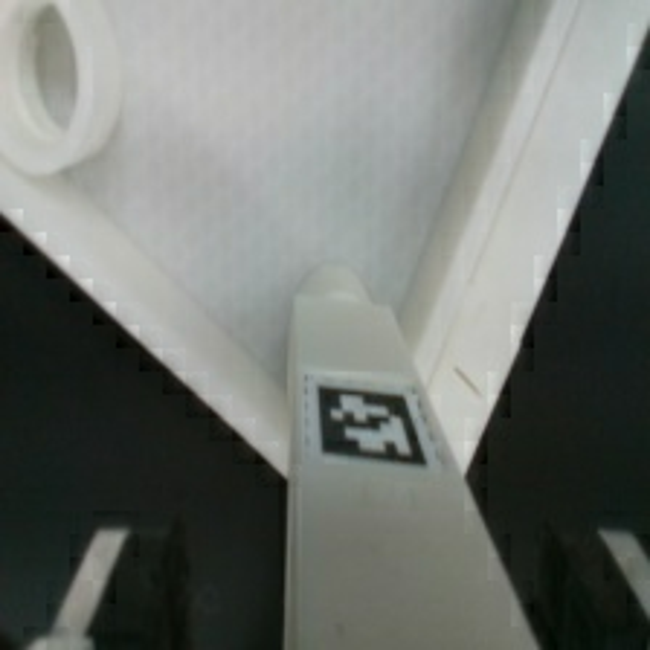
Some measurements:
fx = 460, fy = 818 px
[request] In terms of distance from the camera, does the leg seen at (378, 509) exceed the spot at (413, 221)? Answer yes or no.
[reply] No
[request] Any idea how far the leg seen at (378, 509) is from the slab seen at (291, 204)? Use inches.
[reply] Around 3.9in, point to point.
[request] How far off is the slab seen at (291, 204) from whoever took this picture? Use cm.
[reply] I'd estimate 16.3cm.
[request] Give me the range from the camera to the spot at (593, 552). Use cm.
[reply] That's 7.8cm.
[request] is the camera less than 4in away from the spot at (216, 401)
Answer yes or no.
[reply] No
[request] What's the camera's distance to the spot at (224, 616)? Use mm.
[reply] The camera is 190mm from the spot at (224, 616).
